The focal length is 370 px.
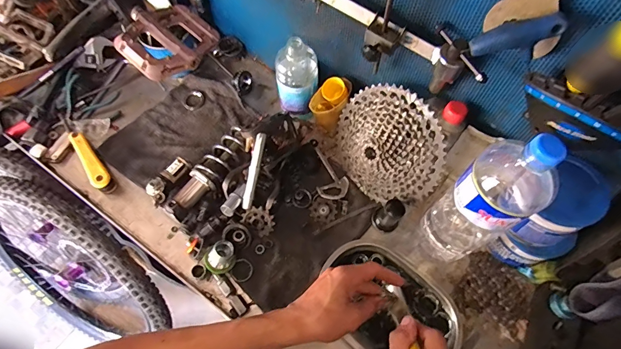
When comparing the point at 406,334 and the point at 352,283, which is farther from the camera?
the point at 352,283

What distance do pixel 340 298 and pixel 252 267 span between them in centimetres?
20.6

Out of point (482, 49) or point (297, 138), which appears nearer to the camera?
point (482, 49)

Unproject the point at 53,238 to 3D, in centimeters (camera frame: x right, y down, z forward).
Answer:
(-82.8, 20.7, 119.3)

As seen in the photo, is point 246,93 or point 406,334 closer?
point 406,334

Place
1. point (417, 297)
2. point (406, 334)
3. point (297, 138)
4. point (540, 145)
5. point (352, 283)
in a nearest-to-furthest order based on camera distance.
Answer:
point (540, 145) < point (406, 334) < point (352, 283) < point (417, 297) < point (297, 138)

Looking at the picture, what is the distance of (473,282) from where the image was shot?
59.4cm

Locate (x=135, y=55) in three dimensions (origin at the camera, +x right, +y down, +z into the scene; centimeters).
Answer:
(-21.7, -14.7, 45.9)

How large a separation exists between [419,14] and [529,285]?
17.75 inches

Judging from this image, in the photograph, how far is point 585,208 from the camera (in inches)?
18.26

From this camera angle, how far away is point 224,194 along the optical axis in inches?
24.37

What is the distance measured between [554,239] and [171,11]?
0.611m

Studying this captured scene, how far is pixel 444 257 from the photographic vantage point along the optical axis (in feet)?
1.969

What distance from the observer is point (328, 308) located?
1.379 ft

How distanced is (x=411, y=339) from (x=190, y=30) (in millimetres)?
469

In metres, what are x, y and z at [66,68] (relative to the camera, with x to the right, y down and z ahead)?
(-0.472, -0.204, 0.715)

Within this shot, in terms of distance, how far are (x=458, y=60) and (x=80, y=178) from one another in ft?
2.118

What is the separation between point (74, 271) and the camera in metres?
1.101

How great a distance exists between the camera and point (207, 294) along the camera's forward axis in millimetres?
575

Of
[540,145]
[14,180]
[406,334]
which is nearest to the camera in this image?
[540,145]

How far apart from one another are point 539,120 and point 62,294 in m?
1.475

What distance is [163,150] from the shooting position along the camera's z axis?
68.9cm

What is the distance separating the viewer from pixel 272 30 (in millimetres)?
672
